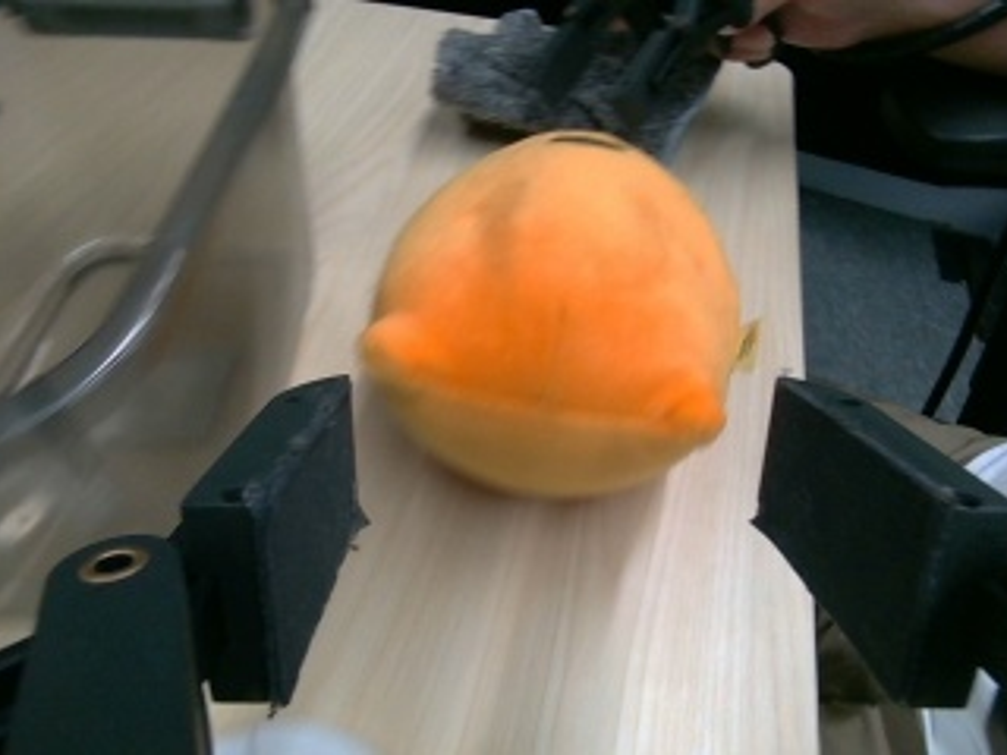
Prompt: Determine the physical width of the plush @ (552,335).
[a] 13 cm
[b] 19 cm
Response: [a] 13 cm

